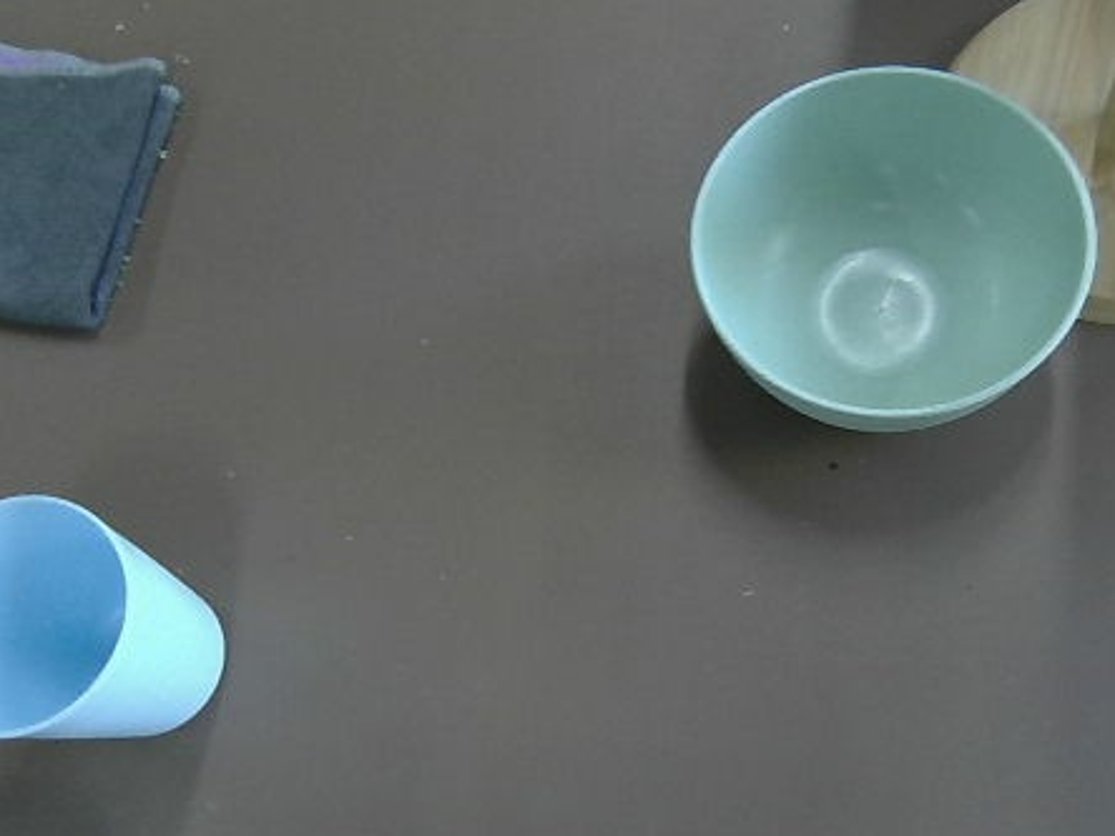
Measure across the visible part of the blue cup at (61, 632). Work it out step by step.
Actual size ≈ 8.0 cm
Edge pixels: (61, 500), (61, 736)
Size in the image = 736 - 500 = 236 px
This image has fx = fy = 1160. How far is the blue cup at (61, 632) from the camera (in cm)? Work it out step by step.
Distance = focal length · actual size / size in the image = 1160 · 8.0 / 236 = 39.3 cm
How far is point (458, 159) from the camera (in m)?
0.494
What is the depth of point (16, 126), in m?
0.508
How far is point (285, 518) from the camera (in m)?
0.451
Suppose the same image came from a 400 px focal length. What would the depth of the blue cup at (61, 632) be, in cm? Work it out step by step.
Distance = focal length · actual size / size in the image = 400 · 8.0 / 236 = 13.6 cm
